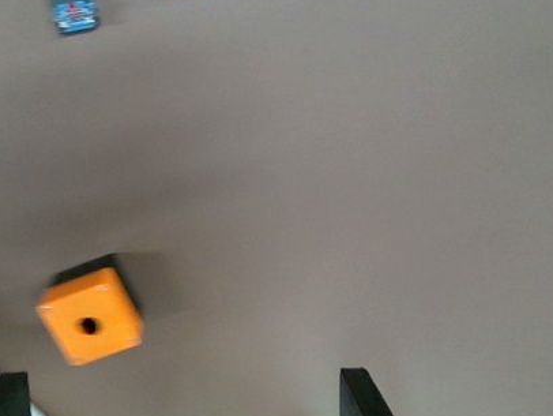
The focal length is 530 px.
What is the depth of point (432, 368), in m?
0.648
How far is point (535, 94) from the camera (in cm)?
52.6
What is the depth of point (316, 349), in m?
0.626
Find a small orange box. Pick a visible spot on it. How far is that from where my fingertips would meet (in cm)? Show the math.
Where the fingertips would meet: pixel (185, 379), depth: about 16.4 cm
Small orange box: pixel (90, 315), depth: about 51.5 cm
Ahead = object depth - fingertip depth = 51.5 - 16.4 = 35.1 cm
Right of the fingertips: about -11.6 cm
Down from the fingertips: about 6.5 cm
Distance = sqrt(ahead^2 + right^2 + down^2) = sqrt(35.1^2 + (-11.6)^2 + 6.5^2) = 37.5 cm
